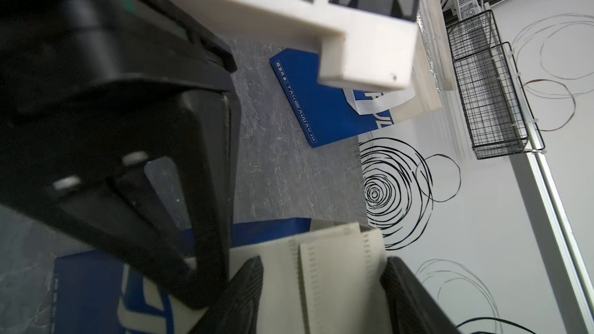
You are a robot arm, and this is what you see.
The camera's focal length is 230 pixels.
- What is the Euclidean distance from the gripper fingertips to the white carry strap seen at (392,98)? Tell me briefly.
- Estimated at 0.333 metres.
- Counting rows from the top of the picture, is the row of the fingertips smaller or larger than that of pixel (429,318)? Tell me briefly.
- The row number is smaller for the fingertips.
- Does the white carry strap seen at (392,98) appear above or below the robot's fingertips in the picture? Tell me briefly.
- The white carry strap seen at (392,98) appears above the robot's fingertips in the picture.
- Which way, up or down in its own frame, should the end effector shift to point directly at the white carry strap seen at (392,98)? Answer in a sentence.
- You'd move down.
